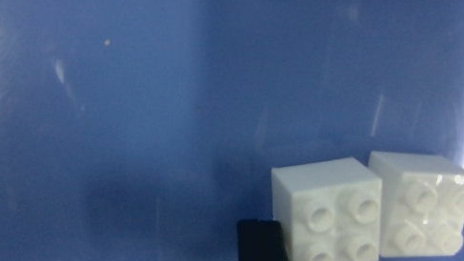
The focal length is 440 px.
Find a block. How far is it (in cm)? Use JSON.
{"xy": [326, 202], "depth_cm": 14.5}
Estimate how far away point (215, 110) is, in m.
0.149
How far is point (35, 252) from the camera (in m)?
0.146
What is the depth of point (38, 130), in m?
0.137
